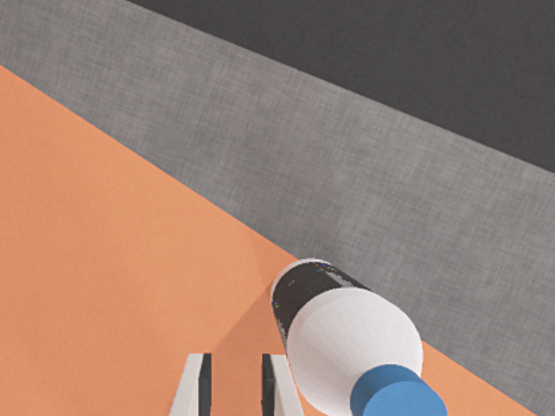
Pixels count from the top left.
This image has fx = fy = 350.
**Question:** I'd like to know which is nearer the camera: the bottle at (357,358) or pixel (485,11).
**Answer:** the bottle at (357,358)

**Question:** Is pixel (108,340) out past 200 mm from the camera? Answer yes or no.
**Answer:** yes

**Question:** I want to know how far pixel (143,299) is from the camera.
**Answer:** roughly 262 mm

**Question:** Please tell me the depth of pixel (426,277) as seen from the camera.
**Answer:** roughly 291 mm

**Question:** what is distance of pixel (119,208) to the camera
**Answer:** roughly 260 mm

